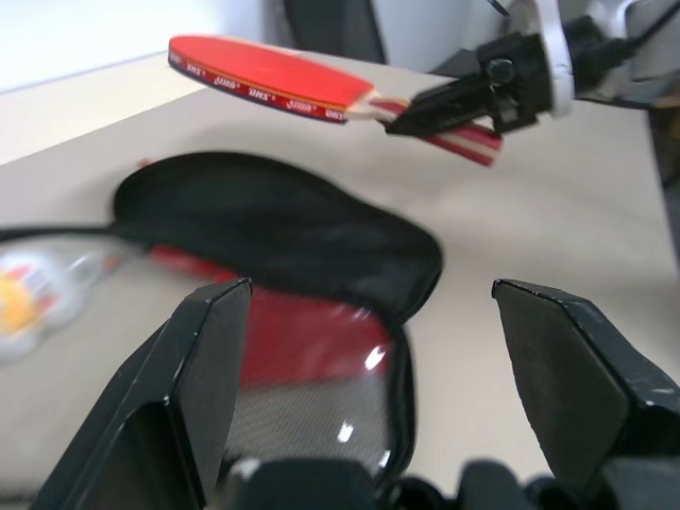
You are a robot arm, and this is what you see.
The z-distance from the camera to the spot at [281, 473] is 2.0 in.
A string stretched from the spot at [378, 256] to the spot at [600, 342] would measure 9.7 in.
In this photo, of the spot at [506, 312] and the spot at [585, 323], the more distant one is the spot at [506, 312].
The spot at [286, 106] has a depth from the camera of 10.3 in.
